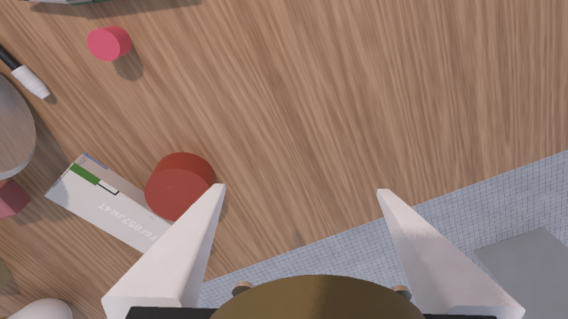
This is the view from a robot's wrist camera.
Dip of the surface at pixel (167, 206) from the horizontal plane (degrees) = 0
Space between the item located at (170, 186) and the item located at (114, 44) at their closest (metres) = 0.080
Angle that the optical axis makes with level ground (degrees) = 60
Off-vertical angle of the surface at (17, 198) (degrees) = 0
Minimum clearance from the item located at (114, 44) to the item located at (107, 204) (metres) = 0.085
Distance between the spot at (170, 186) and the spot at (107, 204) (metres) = 0.060
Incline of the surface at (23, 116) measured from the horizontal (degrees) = 90
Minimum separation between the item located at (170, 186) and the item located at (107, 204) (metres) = 0.009
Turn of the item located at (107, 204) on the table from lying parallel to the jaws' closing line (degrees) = 46
